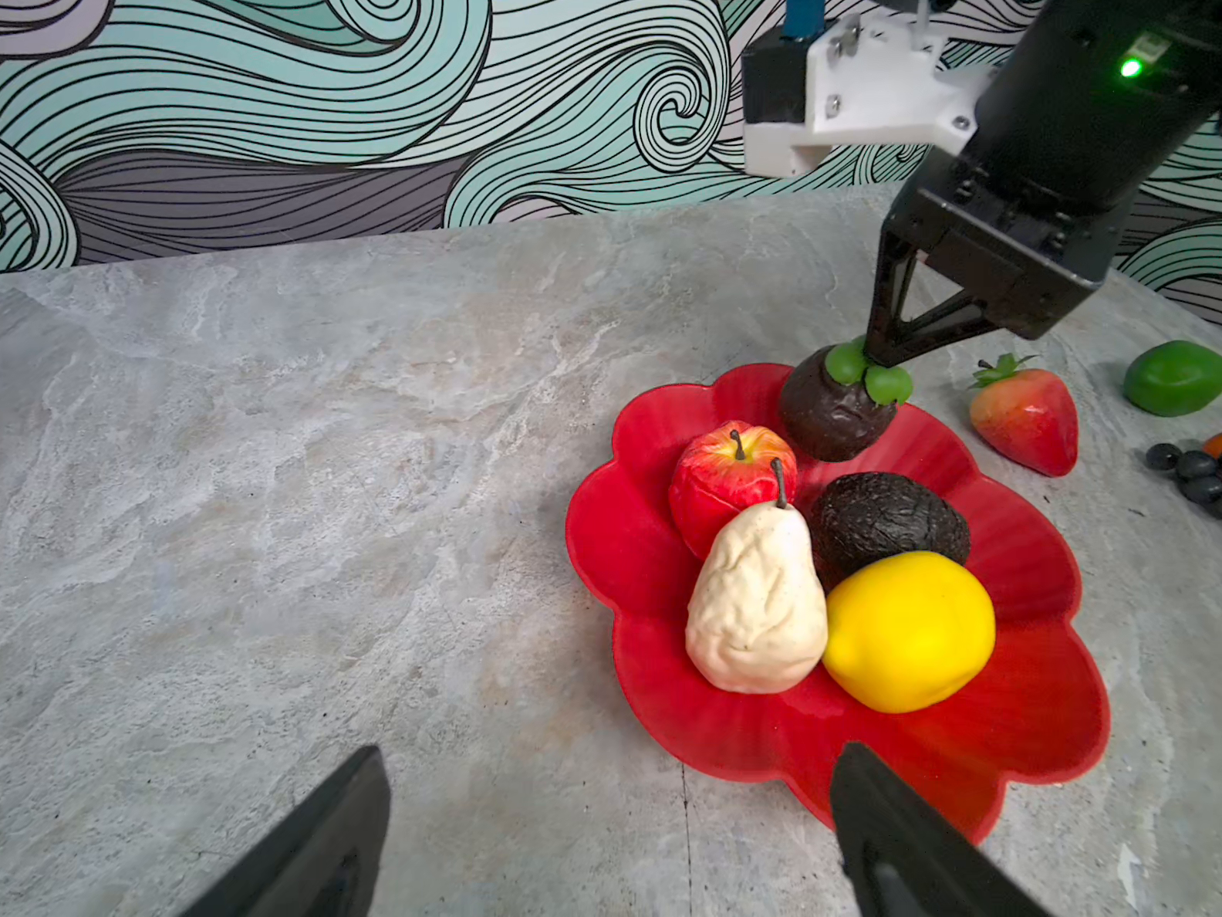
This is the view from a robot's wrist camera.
Does a tool sliding straight from the yellow lemon to the red apple move toward the image's left edge?
Answer: yes
If the image were flipped so that up becomes down, which side of the yellow lemon would the red apple be on, left or right?
Answer: left
Assuming grippers parked at each side edge of the image and the closer one picks things up, will the right gripper pick up the blackish avocado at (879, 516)?
Answer: yes
If the photo were flipped horizontally, which side would the blackish avocado be on, right or left?
Answer: left
